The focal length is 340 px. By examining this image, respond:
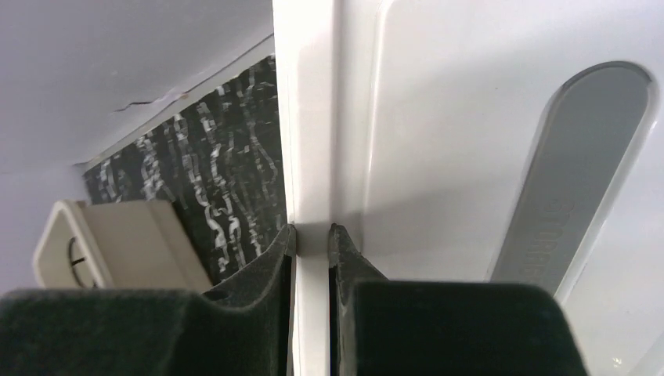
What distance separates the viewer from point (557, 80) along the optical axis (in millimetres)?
112

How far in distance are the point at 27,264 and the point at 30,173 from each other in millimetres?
182

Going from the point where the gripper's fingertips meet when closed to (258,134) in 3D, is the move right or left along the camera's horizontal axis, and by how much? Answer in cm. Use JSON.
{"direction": "left", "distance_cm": 8.3}

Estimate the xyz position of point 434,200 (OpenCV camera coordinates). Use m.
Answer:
(0.041, 0.004, 0.135)

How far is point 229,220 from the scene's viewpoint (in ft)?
1.54

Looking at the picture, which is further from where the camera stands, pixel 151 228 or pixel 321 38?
pixel 151 228

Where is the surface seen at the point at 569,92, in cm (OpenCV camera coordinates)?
(8.1, -3.4, 11.4)

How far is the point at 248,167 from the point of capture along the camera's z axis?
43.3cm

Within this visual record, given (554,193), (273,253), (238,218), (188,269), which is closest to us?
(273,253)

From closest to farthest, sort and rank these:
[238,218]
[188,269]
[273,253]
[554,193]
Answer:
[273,253], [554,193], [238,218], [188,269]

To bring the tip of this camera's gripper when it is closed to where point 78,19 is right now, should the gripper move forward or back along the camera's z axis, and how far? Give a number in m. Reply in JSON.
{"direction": "forward", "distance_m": 0.141}

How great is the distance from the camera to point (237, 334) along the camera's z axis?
0.163ft

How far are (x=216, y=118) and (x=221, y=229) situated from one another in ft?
0.51

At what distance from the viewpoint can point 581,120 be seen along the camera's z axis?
11.8 cm

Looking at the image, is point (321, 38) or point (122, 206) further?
point (122, 206)

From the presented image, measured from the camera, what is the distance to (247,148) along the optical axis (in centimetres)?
42.7

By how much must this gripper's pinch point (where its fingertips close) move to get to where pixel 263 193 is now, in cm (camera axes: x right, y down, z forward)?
(-7.9, -1.6, 27.6)

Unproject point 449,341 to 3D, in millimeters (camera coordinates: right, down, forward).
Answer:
(10, 14, 30)

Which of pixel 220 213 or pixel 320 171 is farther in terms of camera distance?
pixel 220 213

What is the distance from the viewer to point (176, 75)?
0.43 meters

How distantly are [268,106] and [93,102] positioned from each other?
256 mm

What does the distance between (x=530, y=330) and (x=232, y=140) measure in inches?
17.42

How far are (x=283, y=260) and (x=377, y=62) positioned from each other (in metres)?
0.08

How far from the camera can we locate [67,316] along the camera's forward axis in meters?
0.03

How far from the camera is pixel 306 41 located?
0.12 meters

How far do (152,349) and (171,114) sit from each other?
53.7cm

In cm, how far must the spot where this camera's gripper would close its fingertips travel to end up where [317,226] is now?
0.6
